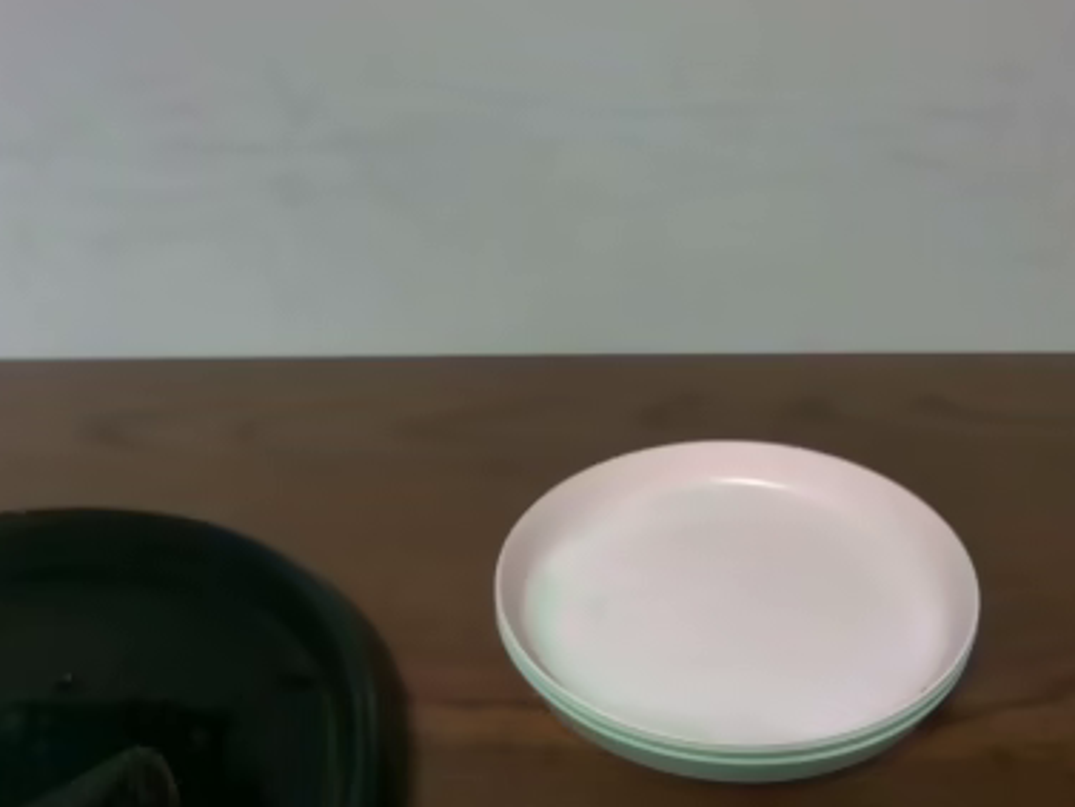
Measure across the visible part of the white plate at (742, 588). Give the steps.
Real span ≈ 18.4 cm
Opposite edges: (497, 597), (976, 597)
Apparent span = 976 - 497 = 479 px
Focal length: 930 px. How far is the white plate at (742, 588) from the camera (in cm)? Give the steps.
Distance = focal length * real span / apparent span = 930 * 18.4 / 479 = 35.7 cm
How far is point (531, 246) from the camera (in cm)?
58.6
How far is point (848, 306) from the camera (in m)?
0.600
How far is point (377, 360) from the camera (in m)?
0.625
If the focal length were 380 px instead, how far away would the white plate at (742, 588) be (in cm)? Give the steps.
Distance = focal length * real span / apparent span = 380 * 18.4 / 479 = 14.6 cm
